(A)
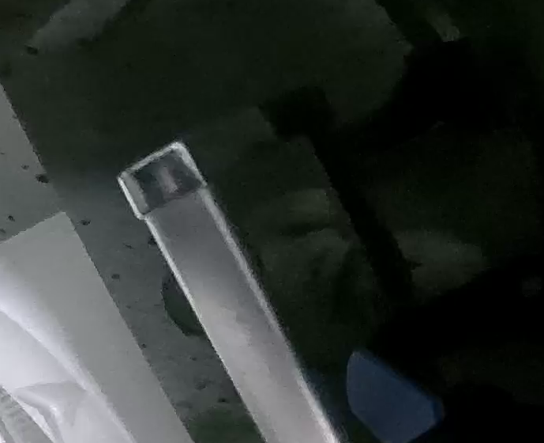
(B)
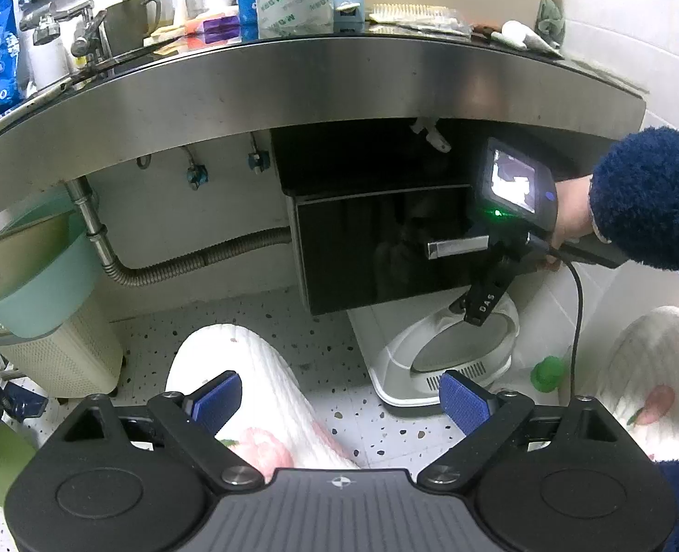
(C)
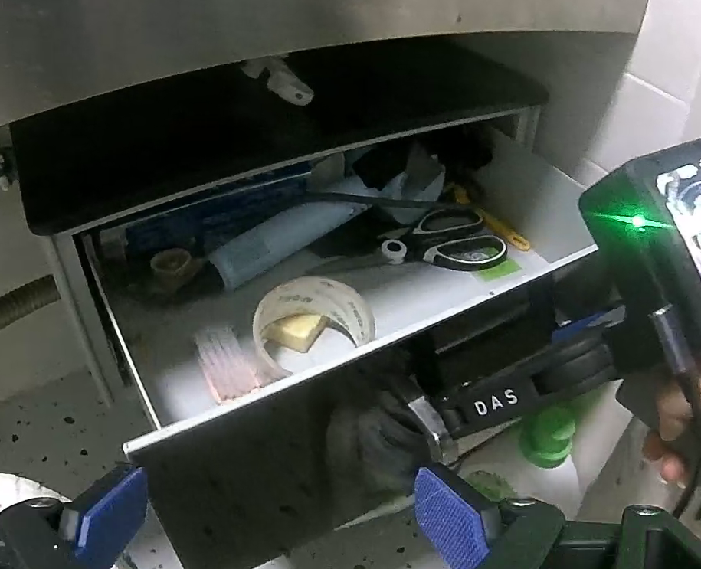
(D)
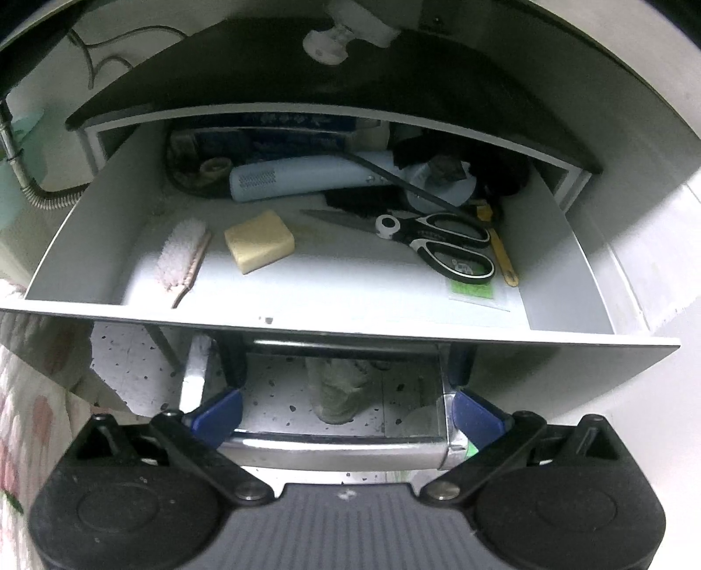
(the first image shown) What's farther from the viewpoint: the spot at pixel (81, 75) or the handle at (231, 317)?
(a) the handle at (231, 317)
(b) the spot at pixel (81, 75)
(b) the spot at pixel (81, 75)
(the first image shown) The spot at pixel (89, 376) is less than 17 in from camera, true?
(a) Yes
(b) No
(a) Yes
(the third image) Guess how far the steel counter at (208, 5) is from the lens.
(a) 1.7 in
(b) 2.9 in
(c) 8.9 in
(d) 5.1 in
(c) 8.9 in
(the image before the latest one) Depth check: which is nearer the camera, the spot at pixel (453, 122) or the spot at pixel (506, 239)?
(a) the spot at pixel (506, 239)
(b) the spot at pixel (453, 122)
(b) the spot at pixel (453, 122)
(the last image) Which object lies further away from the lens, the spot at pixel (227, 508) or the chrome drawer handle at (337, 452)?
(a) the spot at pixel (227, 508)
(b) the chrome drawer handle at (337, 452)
(b) the chrome drawer handle at (337, 452)
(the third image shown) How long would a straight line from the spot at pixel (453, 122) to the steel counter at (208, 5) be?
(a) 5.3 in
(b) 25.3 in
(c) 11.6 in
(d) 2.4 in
(c) 11.6 in
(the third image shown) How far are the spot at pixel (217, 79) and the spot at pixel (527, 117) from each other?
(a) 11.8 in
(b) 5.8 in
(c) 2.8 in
(a) 11.8 in
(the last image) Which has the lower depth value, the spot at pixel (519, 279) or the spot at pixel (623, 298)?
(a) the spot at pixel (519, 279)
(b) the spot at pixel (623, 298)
(b) the spot at pixel (623, 298)
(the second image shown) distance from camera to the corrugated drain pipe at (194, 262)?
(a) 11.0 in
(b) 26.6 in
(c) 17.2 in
(b) 26.6 in
